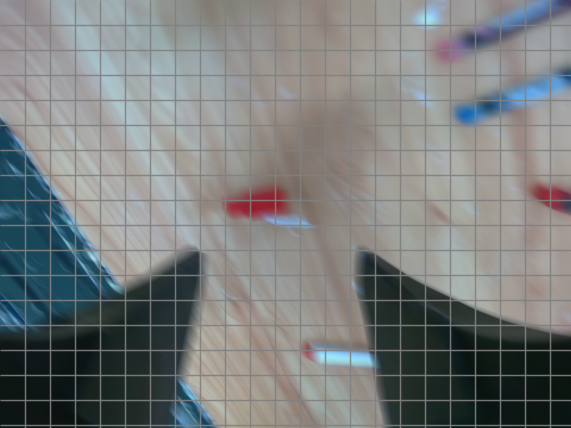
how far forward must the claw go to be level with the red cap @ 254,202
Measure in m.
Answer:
0.050 metres
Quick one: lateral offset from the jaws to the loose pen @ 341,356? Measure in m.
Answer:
0.047 metres to the right
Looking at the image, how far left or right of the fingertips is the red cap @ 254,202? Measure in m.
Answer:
0.010 metres to the left
